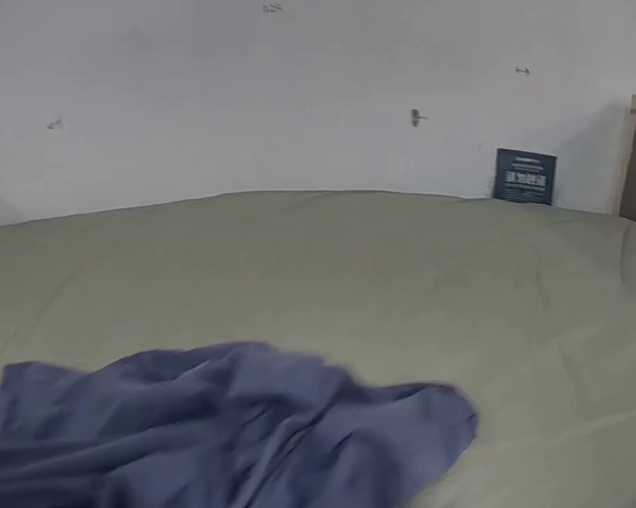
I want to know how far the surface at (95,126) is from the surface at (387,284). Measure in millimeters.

954

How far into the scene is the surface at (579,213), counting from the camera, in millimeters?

878

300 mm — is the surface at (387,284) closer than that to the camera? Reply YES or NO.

NO

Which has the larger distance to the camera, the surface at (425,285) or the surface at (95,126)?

surface at (95,126)

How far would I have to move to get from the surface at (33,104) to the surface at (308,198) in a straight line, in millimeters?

876

